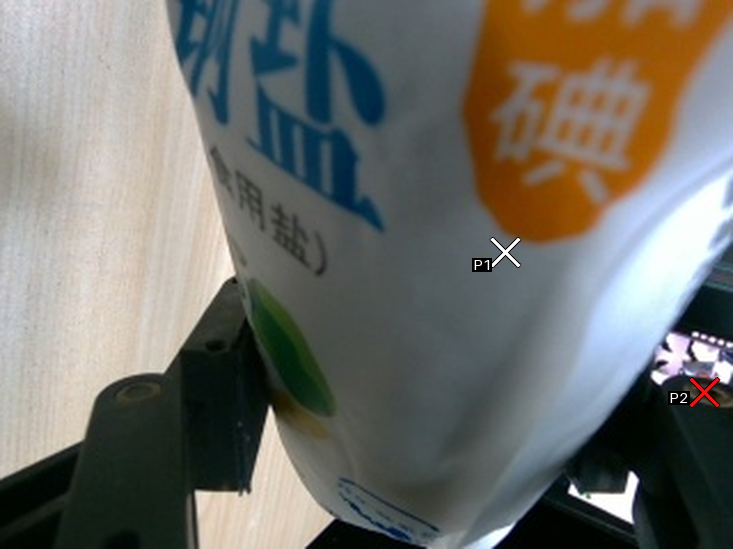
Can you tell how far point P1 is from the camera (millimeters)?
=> 46 millimeters
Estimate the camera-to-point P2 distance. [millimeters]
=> 72 millimeters
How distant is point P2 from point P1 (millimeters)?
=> 48 millimeters
